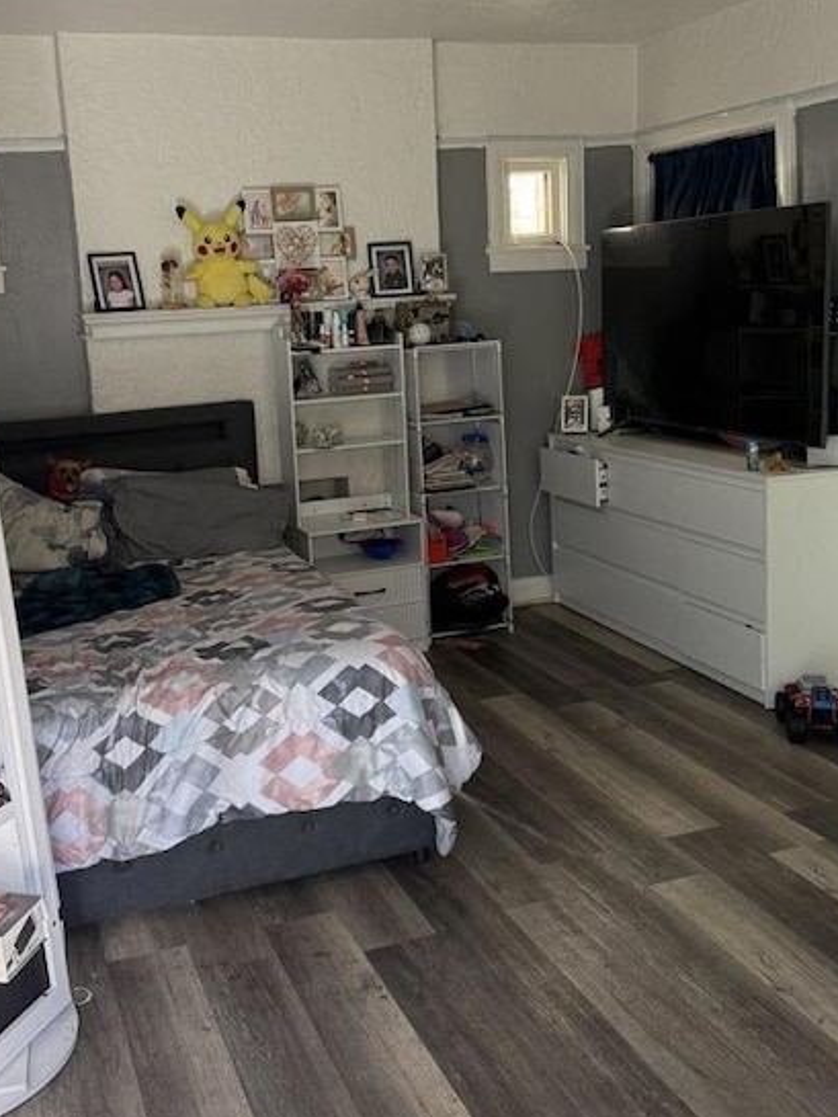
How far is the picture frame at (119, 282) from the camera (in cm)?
483.6
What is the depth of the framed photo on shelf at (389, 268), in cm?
524.6
